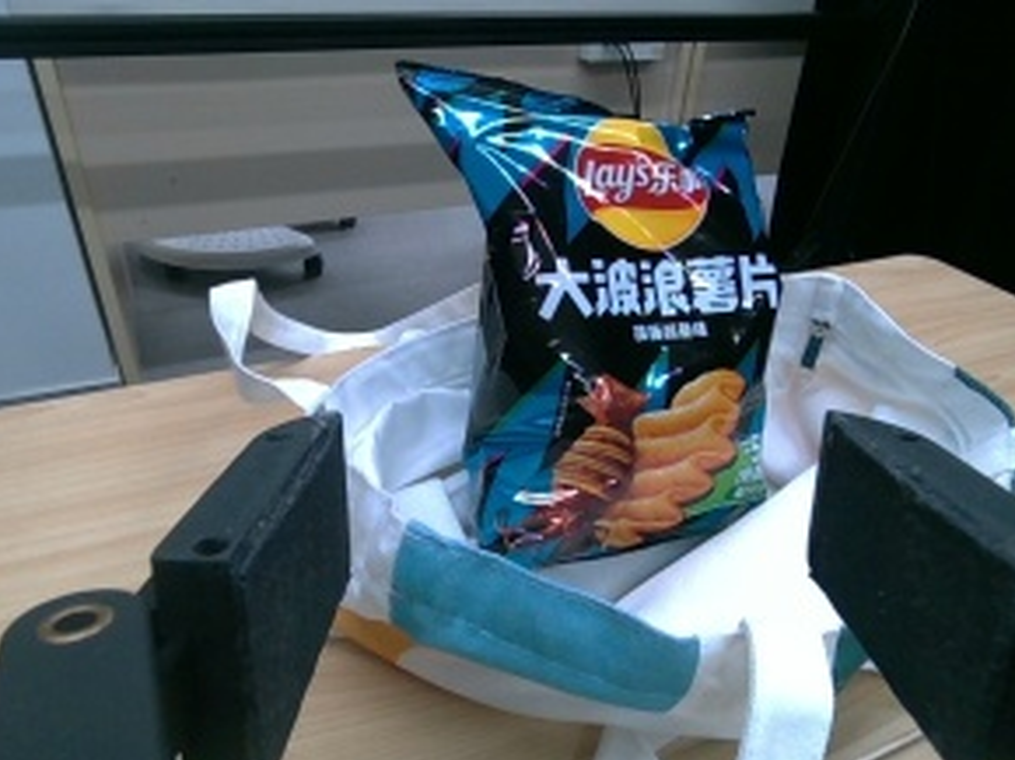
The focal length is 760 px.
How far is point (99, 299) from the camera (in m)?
1.295
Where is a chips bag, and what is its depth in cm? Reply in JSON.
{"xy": [631, 274], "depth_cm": 29.2}
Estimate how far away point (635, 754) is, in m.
0.251
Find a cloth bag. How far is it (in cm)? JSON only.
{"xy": [673, 646], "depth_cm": 21.0}
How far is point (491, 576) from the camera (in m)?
0.219
